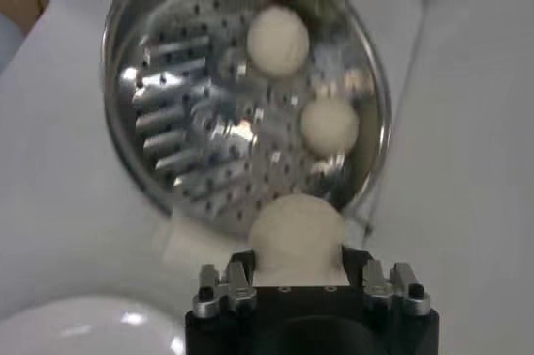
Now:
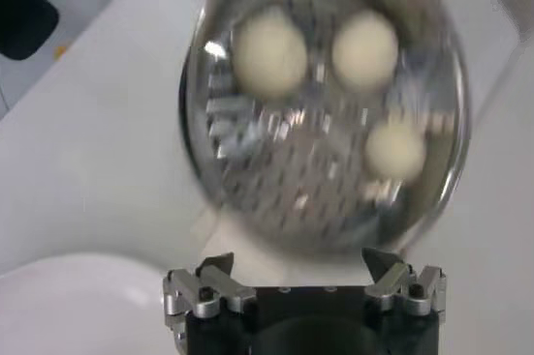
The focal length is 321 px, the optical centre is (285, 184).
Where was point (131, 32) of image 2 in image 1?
[49, 68]
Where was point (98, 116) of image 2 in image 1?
[36, 157]
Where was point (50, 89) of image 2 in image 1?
out of view
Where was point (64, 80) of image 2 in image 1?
out of view
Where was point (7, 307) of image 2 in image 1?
out of view
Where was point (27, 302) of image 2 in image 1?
out of view
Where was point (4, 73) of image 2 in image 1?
out of view
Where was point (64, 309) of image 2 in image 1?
out of view
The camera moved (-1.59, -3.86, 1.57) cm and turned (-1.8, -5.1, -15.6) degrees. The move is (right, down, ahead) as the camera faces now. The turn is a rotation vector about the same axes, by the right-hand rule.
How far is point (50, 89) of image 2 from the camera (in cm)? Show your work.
In image 1: out of view, so can't triangulate
Depth by eye ≈ 38.6 cm
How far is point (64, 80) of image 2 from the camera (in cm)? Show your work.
In image 1: out of view, so can't triangulate
Depth by eye ≈ 39.0 cm
